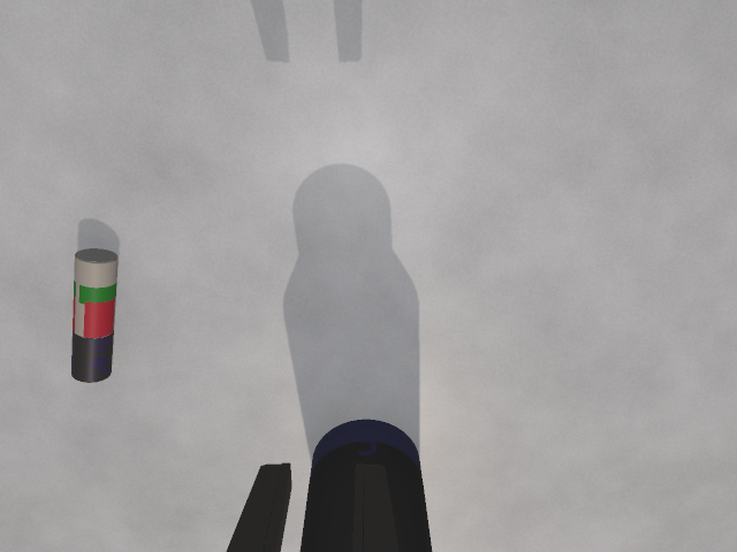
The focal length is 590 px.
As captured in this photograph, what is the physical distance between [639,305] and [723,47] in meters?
0.094

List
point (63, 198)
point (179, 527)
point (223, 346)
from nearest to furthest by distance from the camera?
point (63, 198) → point (223, 346) → point (179, 527)

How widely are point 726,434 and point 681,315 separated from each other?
0.063 m

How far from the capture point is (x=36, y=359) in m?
0.235

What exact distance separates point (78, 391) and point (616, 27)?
0.243 metres

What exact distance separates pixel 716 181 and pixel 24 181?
0.248 m

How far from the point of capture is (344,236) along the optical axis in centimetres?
21.7

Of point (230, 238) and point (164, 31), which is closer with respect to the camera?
point (164, 31)

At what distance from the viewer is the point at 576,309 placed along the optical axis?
0.228m

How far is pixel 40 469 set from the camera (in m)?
0.255

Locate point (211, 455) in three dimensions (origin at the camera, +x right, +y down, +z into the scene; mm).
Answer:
(-68, 78, 252)

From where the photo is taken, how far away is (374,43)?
0.193 m

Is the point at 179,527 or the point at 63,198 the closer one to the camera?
the point at 63,198

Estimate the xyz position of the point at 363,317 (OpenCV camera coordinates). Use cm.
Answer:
(-0.2, 1.6, 22.9)

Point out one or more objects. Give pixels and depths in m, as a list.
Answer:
- battery (93, 314): 0.213 m

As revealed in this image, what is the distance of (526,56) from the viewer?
0.195 meters

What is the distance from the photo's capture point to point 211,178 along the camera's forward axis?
0.209 meters

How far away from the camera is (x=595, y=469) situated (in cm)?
25.6
